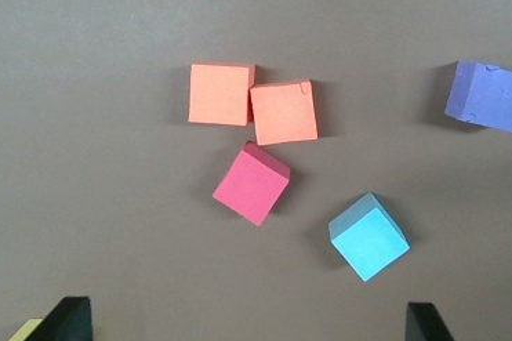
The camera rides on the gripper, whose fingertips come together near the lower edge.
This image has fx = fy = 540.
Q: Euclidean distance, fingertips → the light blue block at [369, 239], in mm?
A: 414mm
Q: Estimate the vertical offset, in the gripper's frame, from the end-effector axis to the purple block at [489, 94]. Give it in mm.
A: up 62mm
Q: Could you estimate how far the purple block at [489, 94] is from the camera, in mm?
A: 535mm
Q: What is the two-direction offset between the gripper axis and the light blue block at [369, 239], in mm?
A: right 100mm and down 90mm
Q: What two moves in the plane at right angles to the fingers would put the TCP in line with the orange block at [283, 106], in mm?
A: right 10mm and up 49mm
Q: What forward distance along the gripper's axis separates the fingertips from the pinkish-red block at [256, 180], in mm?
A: 395mm
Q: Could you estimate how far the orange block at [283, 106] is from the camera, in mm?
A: 546mm
